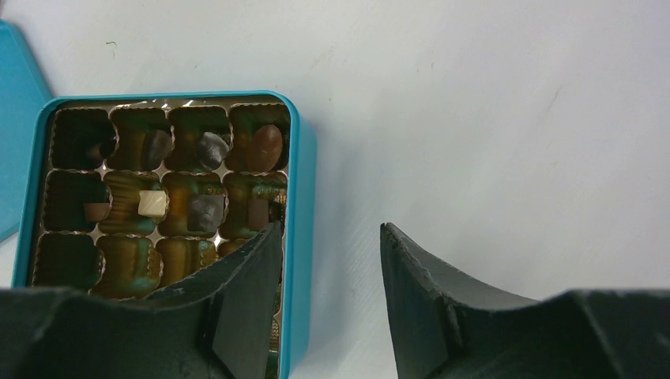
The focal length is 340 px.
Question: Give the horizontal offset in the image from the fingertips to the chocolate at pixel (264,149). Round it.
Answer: 2 in to the left or so.

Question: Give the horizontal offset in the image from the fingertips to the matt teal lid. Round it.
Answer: 11 in to the left or so.

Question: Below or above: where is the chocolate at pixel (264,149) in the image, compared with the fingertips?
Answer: The chocolate at pixel (264,149) appears above the fingertips in the image.

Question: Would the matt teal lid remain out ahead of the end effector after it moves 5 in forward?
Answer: yep

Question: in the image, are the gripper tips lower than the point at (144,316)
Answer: Nope.

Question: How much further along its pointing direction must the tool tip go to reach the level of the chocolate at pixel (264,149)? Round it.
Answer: Around 4 in to go.

